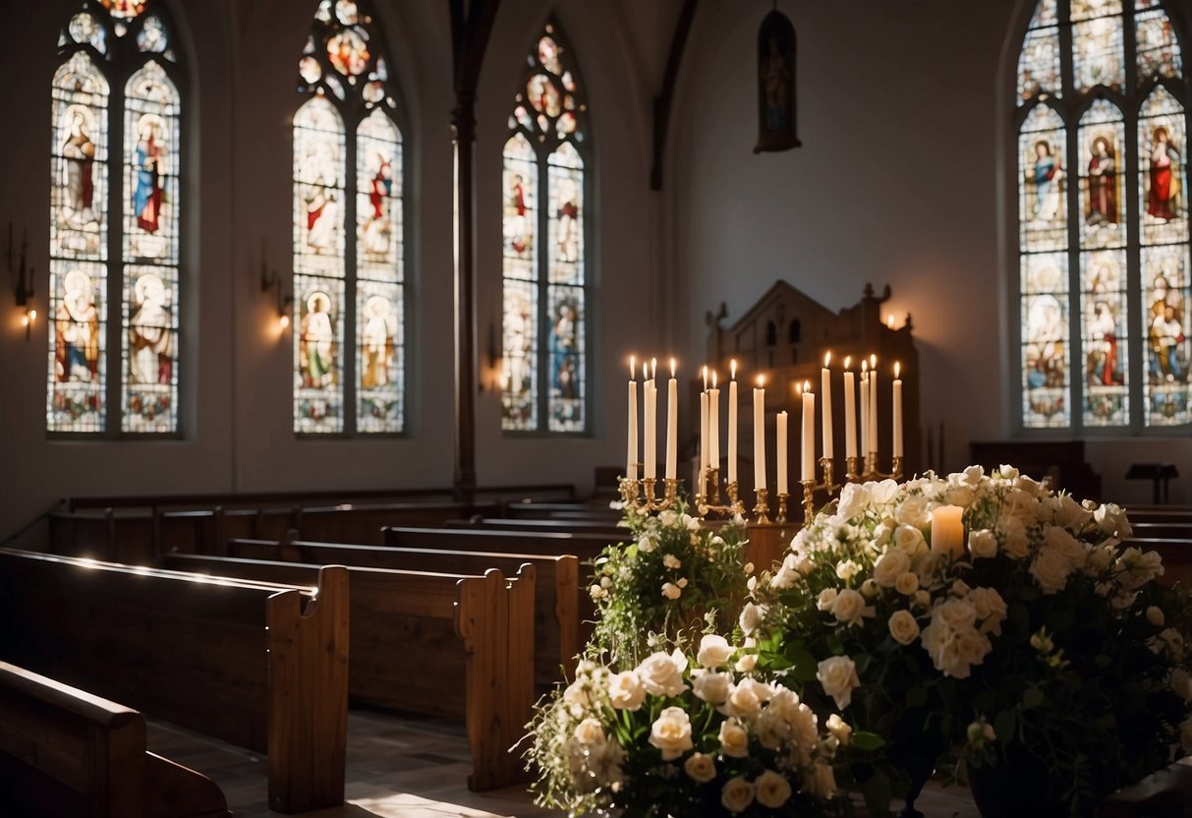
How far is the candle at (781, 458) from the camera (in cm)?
333.2
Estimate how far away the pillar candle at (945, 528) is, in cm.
190.2
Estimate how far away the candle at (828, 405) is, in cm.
337.8
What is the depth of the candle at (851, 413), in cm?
326.0
